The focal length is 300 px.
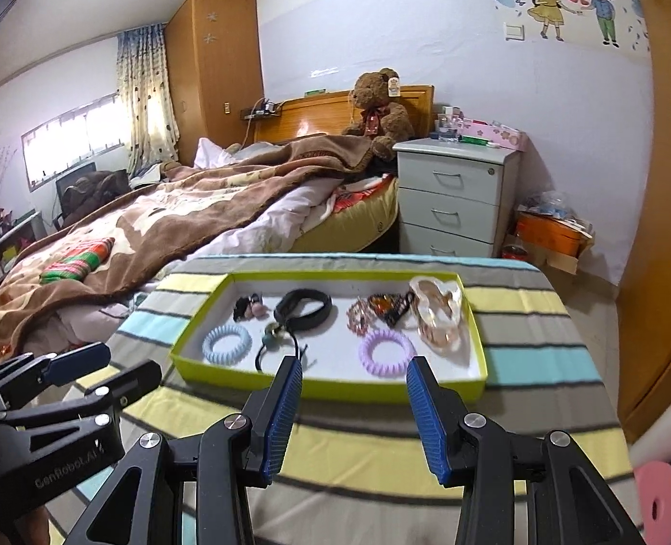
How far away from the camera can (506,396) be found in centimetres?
20.0

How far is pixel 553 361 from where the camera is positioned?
218mm

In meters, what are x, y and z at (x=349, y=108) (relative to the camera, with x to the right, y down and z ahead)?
(0.066, -0.934, 1.503)

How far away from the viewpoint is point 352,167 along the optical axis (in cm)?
109.8

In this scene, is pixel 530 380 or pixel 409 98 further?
pixel 409 98

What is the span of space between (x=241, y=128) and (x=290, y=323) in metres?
2.192

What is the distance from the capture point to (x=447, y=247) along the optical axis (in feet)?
3.385

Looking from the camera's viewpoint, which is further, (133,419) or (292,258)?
(292,258)

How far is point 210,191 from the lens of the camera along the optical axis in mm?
1227

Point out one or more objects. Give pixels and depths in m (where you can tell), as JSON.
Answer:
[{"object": "black band", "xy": [306, 308]}, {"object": "purple coil tie", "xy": [387, 352]}, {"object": "blue coil tie", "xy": [227, 344]}, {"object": "shallow green-rimmed tray", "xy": [326, 390], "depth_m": 0.213}]

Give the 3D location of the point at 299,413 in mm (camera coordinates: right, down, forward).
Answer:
(-30, 112, 217)

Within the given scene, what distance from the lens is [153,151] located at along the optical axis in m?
2.183

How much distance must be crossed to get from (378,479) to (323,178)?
946mm

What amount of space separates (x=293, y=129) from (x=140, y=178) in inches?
55.35

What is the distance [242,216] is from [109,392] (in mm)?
798

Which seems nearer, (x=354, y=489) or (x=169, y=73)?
(x=354, y=489)

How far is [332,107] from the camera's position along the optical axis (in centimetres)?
157.3

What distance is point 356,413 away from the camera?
212 mm
